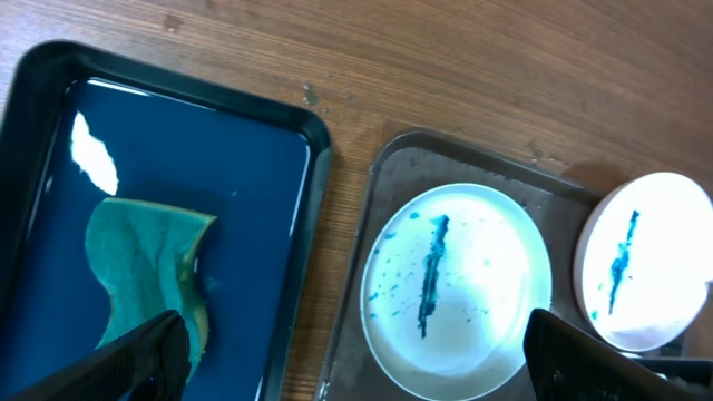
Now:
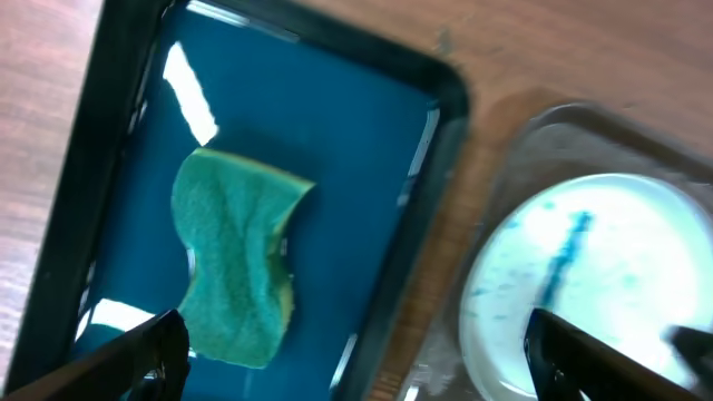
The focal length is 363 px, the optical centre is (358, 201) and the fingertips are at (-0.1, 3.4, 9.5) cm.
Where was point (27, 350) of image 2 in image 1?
out of view
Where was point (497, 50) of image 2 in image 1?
[353, 97]
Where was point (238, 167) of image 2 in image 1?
[146, 209]
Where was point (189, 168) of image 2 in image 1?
[100, 214]
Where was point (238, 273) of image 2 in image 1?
[153, 300]
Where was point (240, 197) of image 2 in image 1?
[150, 234]
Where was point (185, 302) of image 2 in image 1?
[105, 337]
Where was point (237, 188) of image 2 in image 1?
[147, 226]
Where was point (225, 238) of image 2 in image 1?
[139, 271]
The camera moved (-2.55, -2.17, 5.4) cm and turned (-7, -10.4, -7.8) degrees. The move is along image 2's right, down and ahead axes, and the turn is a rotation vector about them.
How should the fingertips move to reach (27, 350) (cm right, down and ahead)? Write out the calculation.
Same point in image 1: out of view, so can't triangulate
Depth ≈ 19.0 cm
Right of the camera ≈ -17.5 cm
Down from the camera ≈ 7.9 cm
From the fingertips = (right, down, depth) - fingertips = (-17.5, 7.9, 19.0) - (-0.1, 3.4, 9.5) = (-17.4, 4.5, 9.5) cm
Between the fingers? no
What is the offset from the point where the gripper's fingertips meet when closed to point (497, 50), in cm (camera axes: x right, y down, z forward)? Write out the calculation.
Same point in image 1: (353, 97)
Lens distortion: small
With the camera's turn undone = (353, 97) rotated by (7, 10.4, 7.8) degrees = (439, 50)
Shift in x = 439 - 497 = -58 px
Pixels from centre = 439 - 358 = 81 px
Depth = (focal length · move right - pixels from centre · move ahead) / shift = (363 · (-2.55) - 81 · 5.4) / (-58) = (-925.65 - 437.4) / (-58) = -1363.05 / (-58) = 23.5 cm
Right of the camera ≈ 9.1 cm
Down from the camera ≈ -9.8 cm
From the fingertips = (right, down, depth) - fingertips = (9.1, -9.8, 23.5) - (-0.1, 3.4, 9.5) = (9.2, -13.2, 14.0) cm
Between the fingers? no
